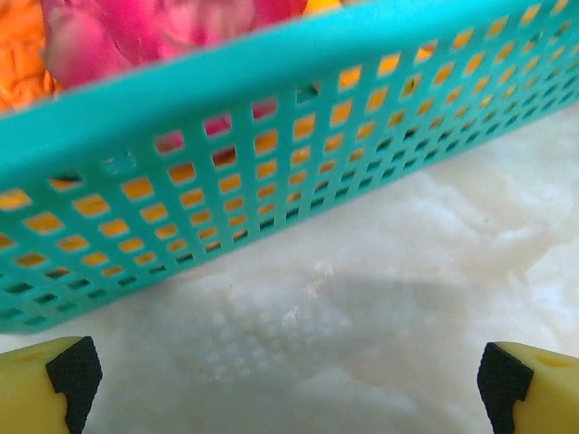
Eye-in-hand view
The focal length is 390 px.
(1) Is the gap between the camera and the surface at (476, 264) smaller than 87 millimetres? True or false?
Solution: false
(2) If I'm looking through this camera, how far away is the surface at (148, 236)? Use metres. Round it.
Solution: 0.11
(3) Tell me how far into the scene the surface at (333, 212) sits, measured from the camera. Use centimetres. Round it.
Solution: 17
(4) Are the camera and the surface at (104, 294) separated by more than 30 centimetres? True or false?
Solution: false
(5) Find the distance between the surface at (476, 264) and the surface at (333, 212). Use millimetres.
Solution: 61
